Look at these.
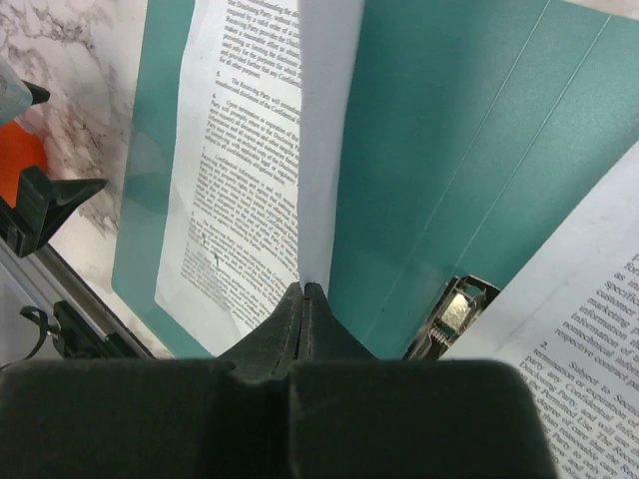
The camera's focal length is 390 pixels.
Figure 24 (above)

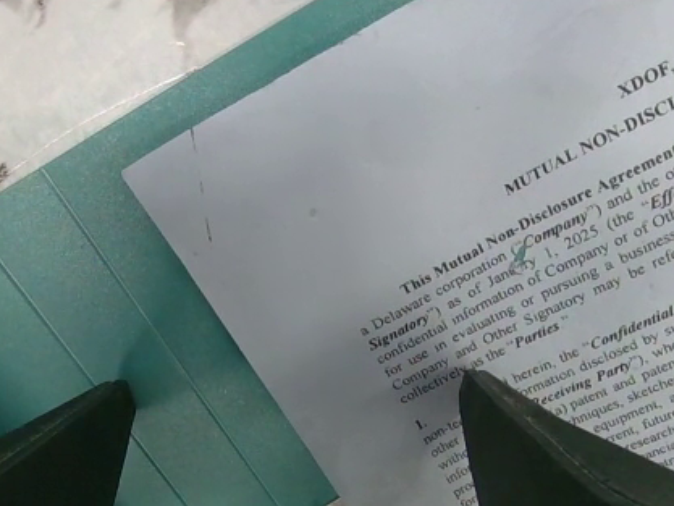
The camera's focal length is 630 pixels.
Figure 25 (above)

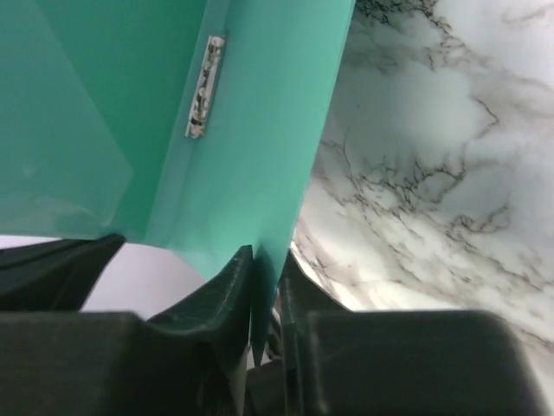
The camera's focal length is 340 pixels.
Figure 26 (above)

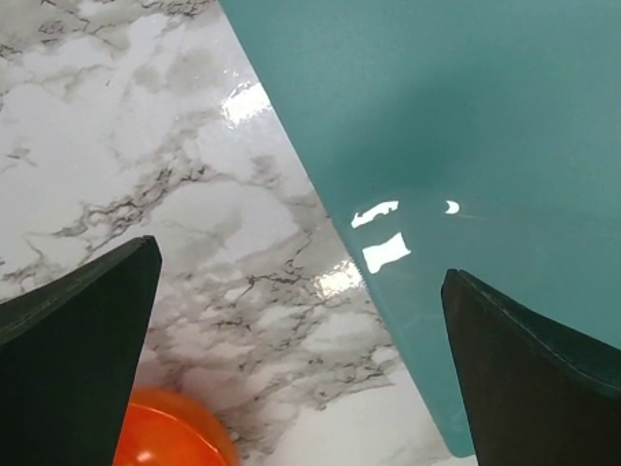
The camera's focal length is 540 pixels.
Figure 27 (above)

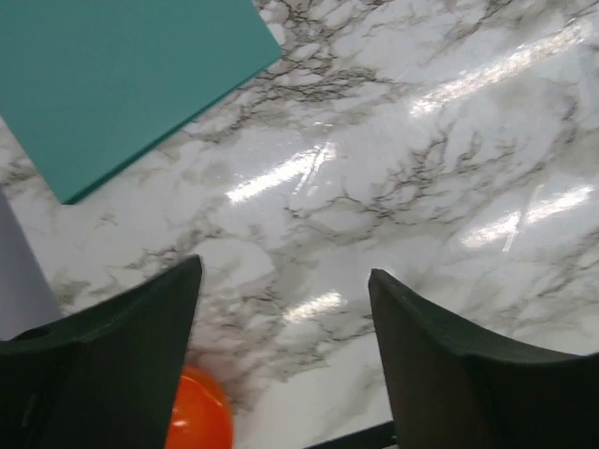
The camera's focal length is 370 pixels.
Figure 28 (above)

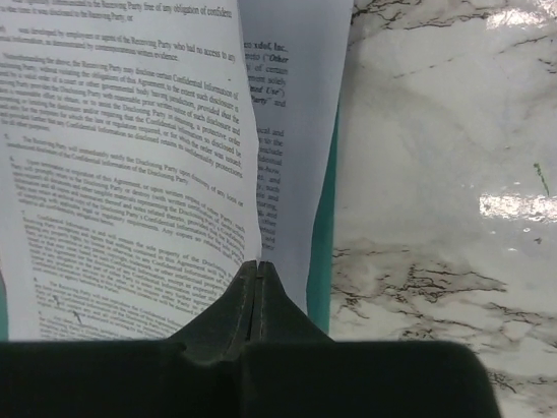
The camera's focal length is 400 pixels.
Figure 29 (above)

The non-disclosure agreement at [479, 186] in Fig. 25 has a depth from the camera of 0.132 m.
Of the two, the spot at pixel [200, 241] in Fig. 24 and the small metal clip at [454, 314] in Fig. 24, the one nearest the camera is the small metal clip at [454, 314] in Fig. 24.
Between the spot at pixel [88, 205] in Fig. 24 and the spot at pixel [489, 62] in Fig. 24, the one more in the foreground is the spot at pixel [489, 62] in Fig. 24.
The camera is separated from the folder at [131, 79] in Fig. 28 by 0.317 m.
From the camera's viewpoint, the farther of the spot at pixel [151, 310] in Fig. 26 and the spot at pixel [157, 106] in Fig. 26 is the spot at pixel [151, 310] in Fig. 26.
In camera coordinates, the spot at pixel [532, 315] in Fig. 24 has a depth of 0.161 m.
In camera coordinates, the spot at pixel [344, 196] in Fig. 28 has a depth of 0.318 m.
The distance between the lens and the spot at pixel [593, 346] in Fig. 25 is 0.142 m.
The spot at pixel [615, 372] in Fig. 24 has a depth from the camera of 0.150 m.
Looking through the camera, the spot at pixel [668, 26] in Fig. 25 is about 0.124 m away.
